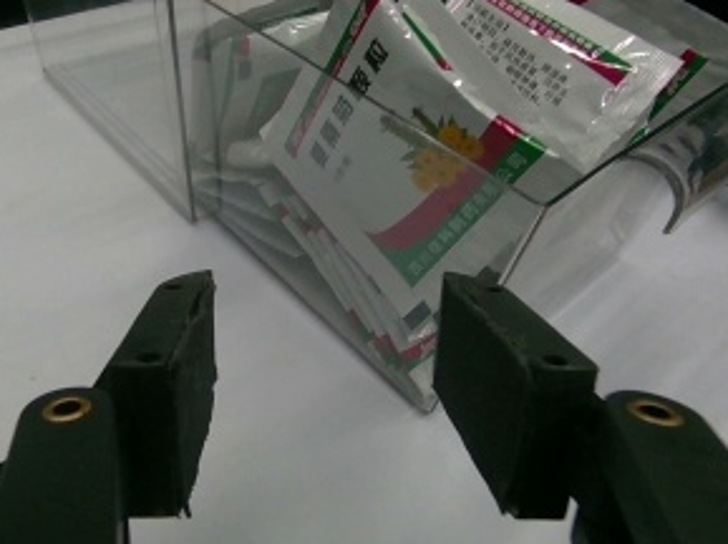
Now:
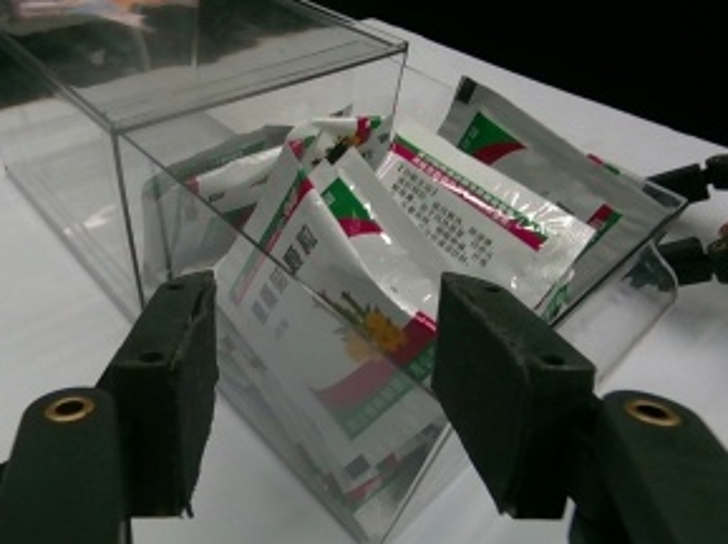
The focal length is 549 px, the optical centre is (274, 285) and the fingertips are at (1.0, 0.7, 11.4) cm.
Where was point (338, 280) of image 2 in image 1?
[410, 95]
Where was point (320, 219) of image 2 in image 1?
[393, 27]
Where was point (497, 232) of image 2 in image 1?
[574, 67]
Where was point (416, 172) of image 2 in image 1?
[487, 7]
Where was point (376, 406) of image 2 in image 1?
[443, 241]
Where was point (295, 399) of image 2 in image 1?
[352, 251]
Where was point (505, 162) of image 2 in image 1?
[581, 3]
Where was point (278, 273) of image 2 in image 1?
[342, 102]
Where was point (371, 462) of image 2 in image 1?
[433, 307]
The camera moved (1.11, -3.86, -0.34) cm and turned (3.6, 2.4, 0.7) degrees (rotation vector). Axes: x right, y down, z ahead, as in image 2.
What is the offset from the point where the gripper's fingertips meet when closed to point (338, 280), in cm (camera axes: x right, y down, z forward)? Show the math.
Same point in image 1: (410, 95)
Lens distortion: small
Without the rotation = (410, 95) rotated by (-3.6, -2.4, -0.7) degrees = (381, 133)
Shift in y = 133 - 280 = -147 px
Pixels from centre = 133 - 285 = -152 px
Depth = (focal length * move down - pixels from centre * move ahead) / shift = (549 * (-3.86) - (-152) * (-0.34)) / (-147) = (-2119.14 - 51.68) / (-147) = -2170.82 / (-147) = 14.8 cm
Right of the camera = (x - centre x) * depth / focal length = (338 - 274) * 14.8 / 549 = 1.7 cm
Down from the camera = (y - centre y) * depth / focal length = (280 - 285) * 14.8 / 549 = -0.1 cm
Offset = (right, down, depth) - fingertips = (1.7, -0.1, 14.8) - (1.0, 0.7, 11.4) = (0.7, -0.8, 3.4) cm
Is that point where the fingertips would close? no
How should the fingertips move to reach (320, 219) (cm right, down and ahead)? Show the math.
Same point in image 1: (393, 27)
Lens distortion: small
Without the rotation = (393, 27) rotated by (-3.6, -2.4, -0.7) degrees = (363, 69)
Shift in y = 69 - 219 = -150 px
Pixels from centre = 69 - 285 = -216 px
Depth = (focal length * move down - pixels from centre * move ahead) / shift = (549 * (-3.86) - (-216) * (-0.34)) / (-150) = (-2119.14 - 73.44) / (-150) = -2192.58 / (-150) = 14.6 cm
Right of the camera = (x - centre x) * depth / focal length = (320 - 274) * 14.6 / 549 = 1.2 cm
Down from the camera = (y - centre y) * depth / focal length = (219 - 285) * 14.6 / 549 = -1.8 cm
Offset = (right, down, depth) - fingertips = (1.2, -1.8, 14.6) - (1.0, 0.7, 11.4) = (0.2, -2.5, 3.2) cm
Is that point where the fingertips would close? no
